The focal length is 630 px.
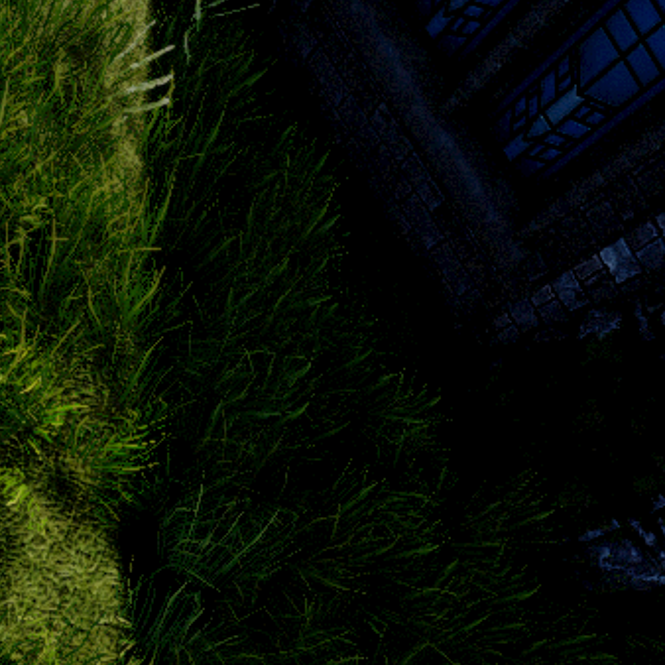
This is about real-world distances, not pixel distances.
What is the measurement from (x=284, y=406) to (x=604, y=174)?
2494 millimetres

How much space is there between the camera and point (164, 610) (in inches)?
115

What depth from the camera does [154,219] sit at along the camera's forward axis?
367 centimetres

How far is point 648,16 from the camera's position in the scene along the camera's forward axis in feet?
13.2

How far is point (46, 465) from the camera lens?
9.94 ft

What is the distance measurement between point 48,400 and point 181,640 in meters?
1.36

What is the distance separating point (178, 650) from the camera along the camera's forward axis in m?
2.74

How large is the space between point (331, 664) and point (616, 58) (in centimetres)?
393

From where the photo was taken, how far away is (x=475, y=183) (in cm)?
468

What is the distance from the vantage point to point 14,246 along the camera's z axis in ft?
10.6

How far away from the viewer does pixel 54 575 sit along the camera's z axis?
9.18 feet

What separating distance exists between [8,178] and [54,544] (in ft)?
6.02

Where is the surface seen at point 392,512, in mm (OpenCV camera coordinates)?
(371, 1138, 3769)

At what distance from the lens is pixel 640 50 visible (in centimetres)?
408

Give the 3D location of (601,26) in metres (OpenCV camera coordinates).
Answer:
(1.62, -1.79, 4.18)

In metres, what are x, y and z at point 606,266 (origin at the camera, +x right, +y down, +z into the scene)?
(1.78, -0.38, 4.21)
